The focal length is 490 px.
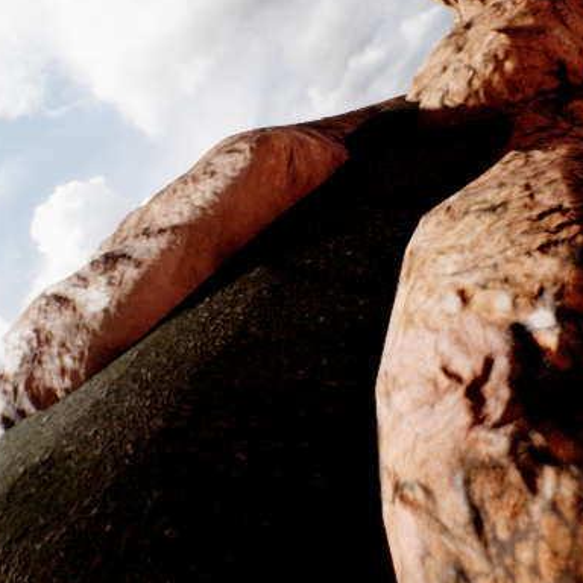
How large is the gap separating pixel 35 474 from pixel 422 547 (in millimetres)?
3570

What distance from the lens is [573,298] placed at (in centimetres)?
266

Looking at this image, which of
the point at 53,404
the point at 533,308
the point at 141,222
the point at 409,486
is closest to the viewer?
the point at 533,308

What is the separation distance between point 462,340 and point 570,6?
7033 mm

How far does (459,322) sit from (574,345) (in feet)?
2.52

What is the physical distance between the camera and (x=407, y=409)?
3175 millimetres

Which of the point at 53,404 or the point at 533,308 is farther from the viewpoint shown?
the point at 53,404

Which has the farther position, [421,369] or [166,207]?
[166,207]

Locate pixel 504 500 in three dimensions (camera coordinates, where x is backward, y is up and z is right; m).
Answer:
(-2.50, -1.02, 1.06)

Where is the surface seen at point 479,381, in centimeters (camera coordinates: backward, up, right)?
(-287, -51, 110)

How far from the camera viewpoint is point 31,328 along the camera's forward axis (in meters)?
7.04

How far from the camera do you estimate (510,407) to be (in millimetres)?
2615

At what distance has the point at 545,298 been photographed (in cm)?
276

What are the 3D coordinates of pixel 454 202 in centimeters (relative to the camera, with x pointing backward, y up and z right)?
(-428, 83, 149)

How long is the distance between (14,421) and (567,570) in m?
5.89

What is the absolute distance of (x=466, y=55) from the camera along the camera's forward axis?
702 centimetres

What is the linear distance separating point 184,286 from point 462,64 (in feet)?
17.3

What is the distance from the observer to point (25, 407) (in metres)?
6.12

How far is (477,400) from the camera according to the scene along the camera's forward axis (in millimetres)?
2814

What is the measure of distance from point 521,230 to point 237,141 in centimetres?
580

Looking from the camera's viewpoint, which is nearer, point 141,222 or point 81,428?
point 81,428

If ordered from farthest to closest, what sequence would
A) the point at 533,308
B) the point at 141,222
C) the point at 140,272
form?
the point at 141,222
the point at 140,272
the point at 533,308

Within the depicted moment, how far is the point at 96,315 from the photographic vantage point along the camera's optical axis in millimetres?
6287
